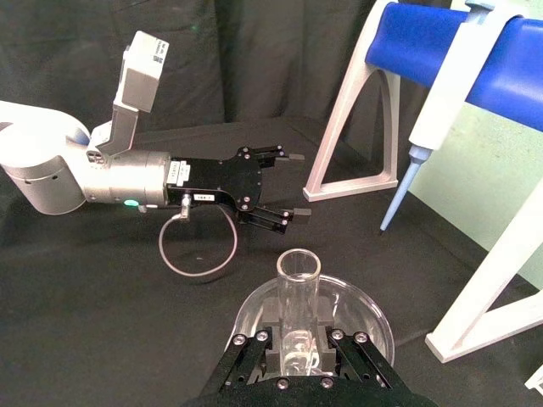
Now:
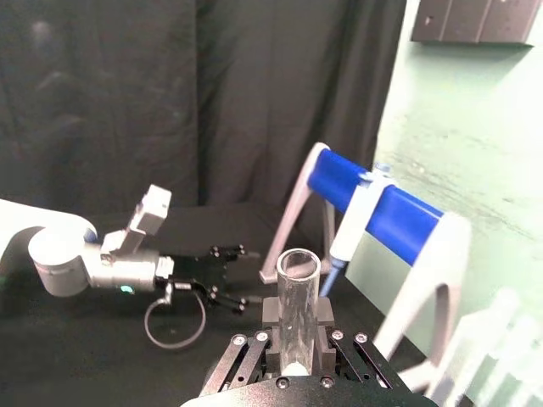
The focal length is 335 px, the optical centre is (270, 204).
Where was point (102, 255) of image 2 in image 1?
[89, 154]
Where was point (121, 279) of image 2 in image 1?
[122, 190]
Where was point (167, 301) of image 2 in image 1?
[184, 216]
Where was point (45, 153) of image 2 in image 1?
[38, 61]
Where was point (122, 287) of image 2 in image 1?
[126, 202]
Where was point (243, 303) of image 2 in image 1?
[285, 217]
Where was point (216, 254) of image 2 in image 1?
[247, 157]
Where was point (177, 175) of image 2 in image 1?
[197, 83]
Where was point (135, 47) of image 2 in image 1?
out of view
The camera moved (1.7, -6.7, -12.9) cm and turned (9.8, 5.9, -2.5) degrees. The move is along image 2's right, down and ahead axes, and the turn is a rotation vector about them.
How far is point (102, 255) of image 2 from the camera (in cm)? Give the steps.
Match in image 1: (89, 154)
Lens distortion: small
Without the rotation = (89, 154) rotated by (-9.8, -5.9, 2.5) degrees = (46, 201)
Disparity in x = 46 - 102 = -56 px
Pixels from centre = 46 - 270 = -224 px
Depth = (focal length * move right - pixels from centre * move ahead) / disparity = (335 * 1.7 - (-224) * (-12.9)) / (-56) = (569.5 - 2889.6) / (-56) = -2320.1 / (-56) = 41.4 cm
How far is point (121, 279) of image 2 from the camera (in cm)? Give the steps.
Match in image 1: (122, 190)
Lens distortion: small
Without the rotation = (122, 190) rotated by (-9.8, -5.9, 2.5) degrees = (77, 241)
Disparity in x = 77 - 121 = -44 px
Pixels from centre = 77 - 270 = -193 px
Depth = (focal length * move right - pixels from centre * move ahead) / disparity = (335 * 1.7 - (-193) * (-12.9)) / (-44) = (569.5 - 2489.7) / (-44) = -1920.2 / (-44) = 43.6 cm
